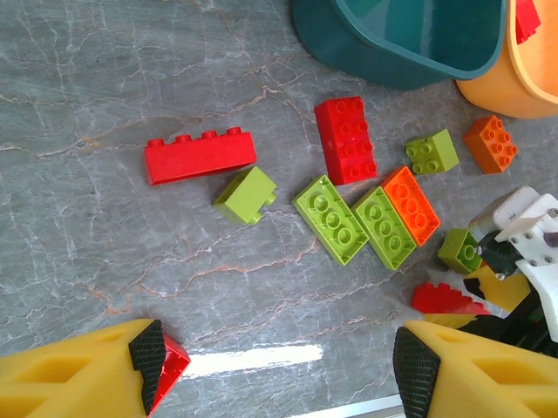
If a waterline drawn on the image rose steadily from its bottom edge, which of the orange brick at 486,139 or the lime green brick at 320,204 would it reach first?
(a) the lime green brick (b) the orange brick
(a) the lime green brick
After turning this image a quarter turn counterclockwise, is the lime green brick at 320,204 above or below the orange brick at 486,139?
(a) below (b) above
(a) below
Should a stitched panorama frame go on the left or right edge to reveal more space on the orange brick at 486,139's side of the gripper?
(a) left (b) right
(b) right
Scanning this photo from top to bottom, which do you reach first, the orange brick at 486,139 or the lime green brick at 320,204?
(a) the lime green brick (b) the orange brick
(b) the orange brick
